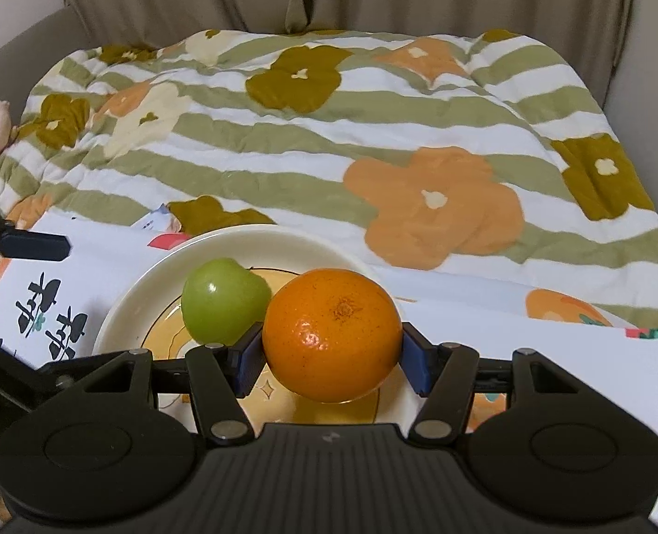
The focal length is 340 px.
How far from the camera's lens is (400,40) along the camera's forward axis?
879 mm

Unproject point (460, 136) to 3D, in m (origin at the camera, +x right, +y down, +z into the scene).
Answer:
(0.234, -0.229, 0.553)

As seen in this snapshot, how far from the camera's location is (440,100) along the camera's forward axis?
58.5 cm

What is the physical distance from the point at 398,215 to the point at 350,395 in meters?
0.405

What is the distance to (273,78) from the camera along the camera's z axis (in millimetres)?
742

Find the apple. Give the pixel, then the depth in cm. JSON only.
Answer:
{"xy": [225, 305], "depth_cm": 18.7}

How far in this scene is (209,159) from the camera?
2.099ft

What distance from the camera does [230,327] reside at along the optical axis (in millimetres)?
188

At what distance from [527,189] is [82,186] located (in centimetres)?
93.4

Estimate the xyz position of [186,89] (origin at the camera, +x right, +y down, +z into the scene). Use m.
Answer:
(-0.374, -0.459, 0.766)

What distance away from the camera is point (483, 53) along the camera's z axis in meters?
0.729

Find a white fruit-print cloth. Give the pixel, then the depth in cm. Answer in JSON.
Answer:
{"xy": [603, 356], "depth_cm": 18.3}

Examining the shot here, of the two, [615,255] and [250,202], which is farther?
[250,202]

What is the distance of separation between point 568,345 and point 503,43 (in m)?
0.840

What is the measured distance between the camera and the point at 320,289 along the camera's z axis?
123 mm

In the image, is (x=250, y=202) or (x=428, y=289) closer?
(x=428, y=289)

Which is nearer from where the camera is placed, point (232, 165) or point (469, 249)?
point (469, 249)

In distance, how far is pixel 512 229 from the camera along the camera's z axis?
0.455 metres

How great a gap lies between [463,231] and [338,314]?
1.323 ft

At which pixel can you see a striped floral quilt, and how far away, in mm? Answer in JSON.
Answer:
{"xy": [371, 146], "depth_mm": 583}
